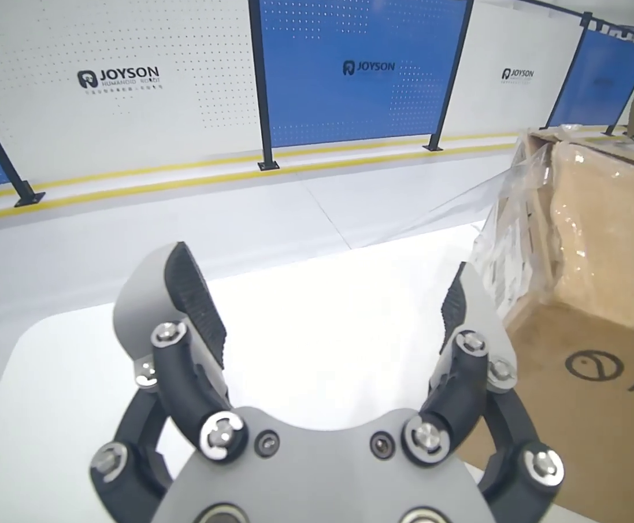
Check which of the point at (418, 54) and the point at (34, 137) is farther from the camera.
point at (418, 54)

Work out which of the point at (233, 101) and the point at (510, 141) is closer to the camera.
point at (233, 101)

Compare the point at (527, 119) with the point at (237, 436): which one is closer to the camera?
point at (237, 436)

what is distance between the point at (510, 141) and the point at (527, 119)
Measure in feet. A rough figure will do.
1

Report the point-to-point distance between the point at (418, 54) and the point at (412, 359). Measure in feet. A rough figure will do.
7

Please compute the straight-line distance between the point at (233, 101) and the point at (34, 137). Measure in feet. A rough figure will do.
4

